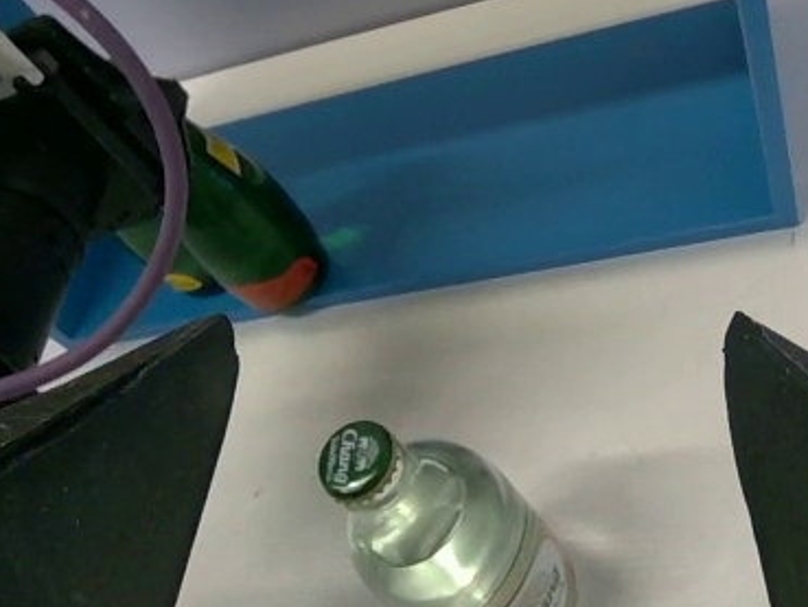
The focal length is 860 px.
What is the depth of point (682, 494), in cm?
40.6
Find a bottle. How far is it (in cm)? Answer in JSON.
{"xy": [456, 555], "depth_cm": 30.1}
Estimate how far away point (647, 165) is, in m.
0.53
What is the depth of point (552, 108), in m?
0.59
